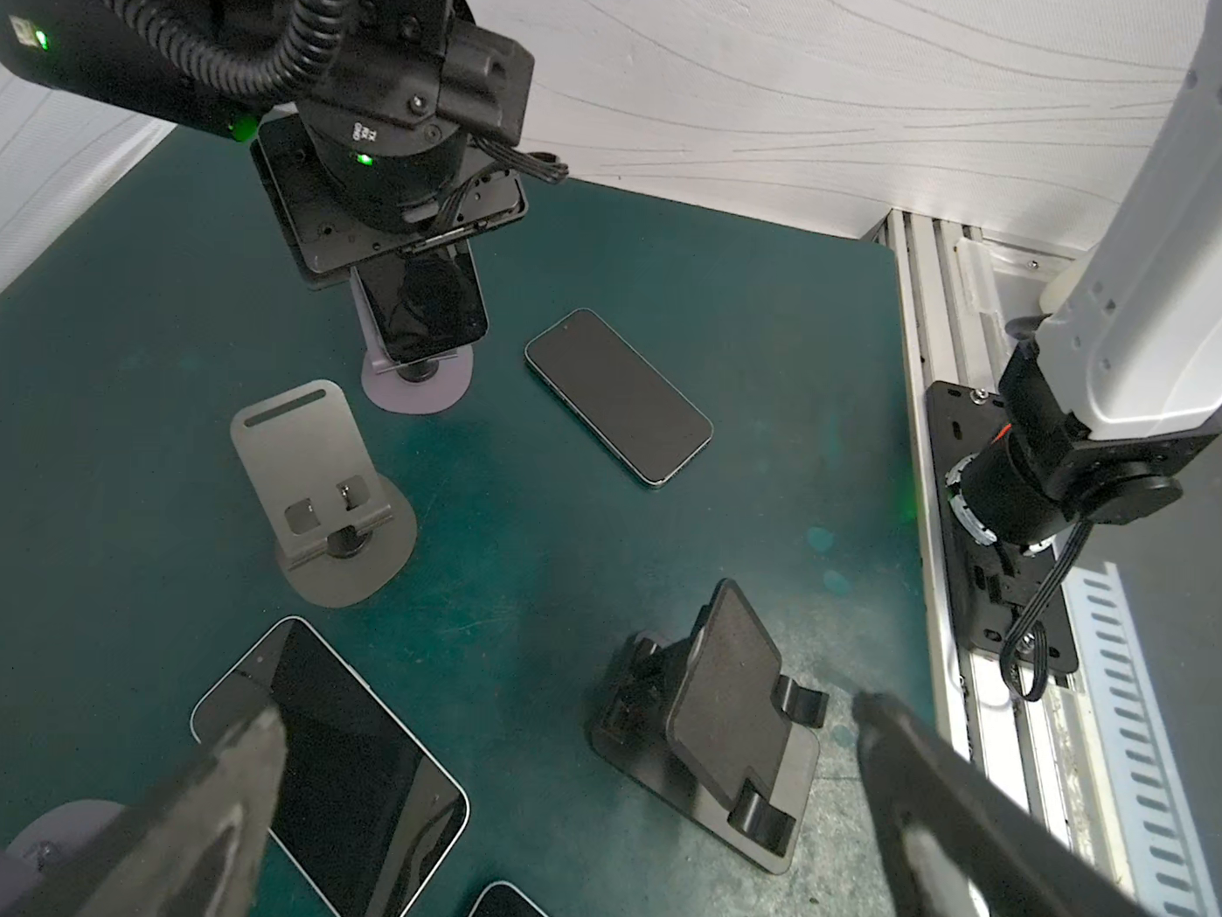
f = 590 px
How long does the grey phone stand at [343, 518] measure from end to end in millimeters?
131
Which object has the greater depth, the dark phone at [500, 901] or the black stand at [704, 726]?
dark phone
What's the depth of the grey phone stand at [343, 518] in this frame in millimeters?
322
